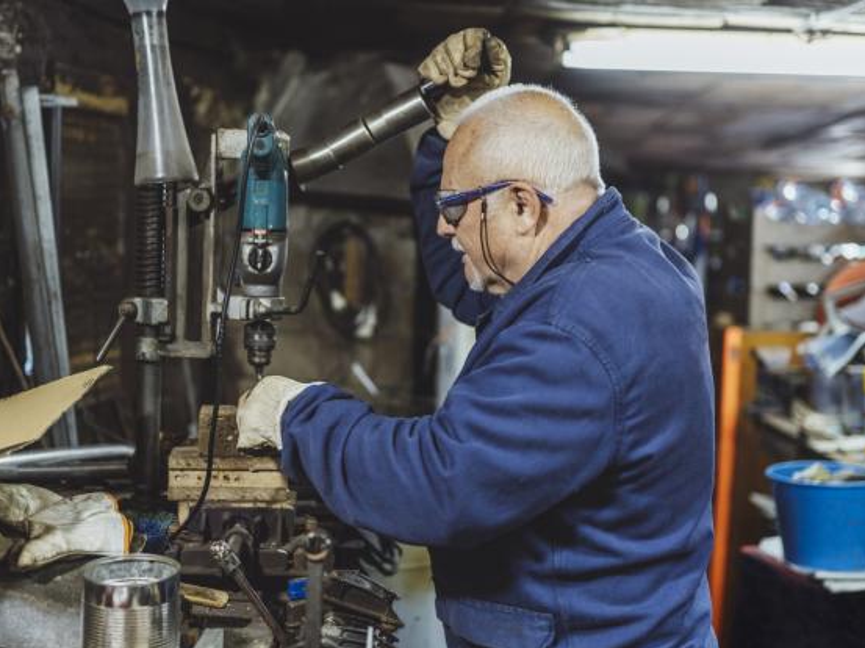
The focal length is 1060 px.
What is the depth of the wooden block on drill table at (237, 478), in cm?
207.6
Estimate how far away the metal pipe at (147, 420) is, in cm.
255.5
